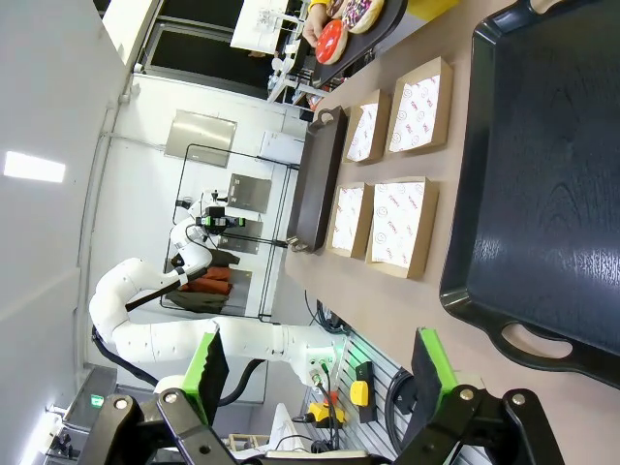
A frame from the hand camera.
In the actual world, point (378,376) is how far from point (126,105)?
About 4.34 metres

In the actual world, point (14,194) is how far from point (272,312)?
About 3.33 metres

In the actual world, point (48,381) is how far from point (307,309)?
About 2.85 metres

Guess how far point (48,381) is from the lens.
About 2.68 metres

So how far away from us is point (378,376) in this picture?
About 0.79 metres

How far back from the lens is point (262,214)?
About 4.34 metres

